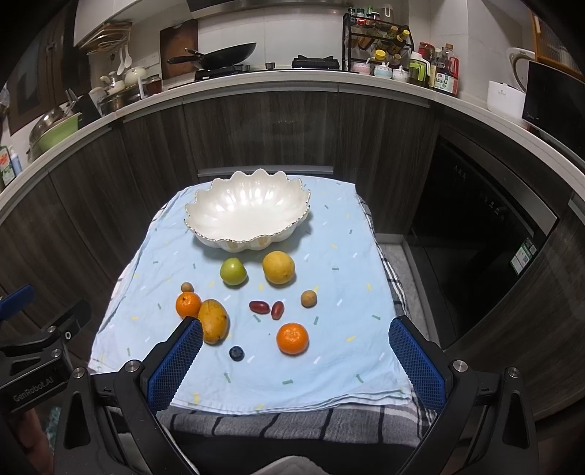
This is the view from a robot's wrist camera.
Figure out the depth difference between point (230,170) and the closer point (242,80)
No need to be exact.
28 cm behind.
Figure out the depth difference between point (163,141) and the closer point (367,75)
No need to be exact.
21 cm behind.
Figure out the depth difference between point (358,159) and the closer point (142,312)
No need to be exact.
48 cm behind.
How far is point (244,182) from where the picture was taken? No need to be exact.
About 58 cm from the camera.
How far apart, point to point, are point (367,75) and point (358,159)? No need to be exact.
They're about 35 cm apart.
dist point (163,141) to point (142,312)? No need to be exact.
I get 78 cm.
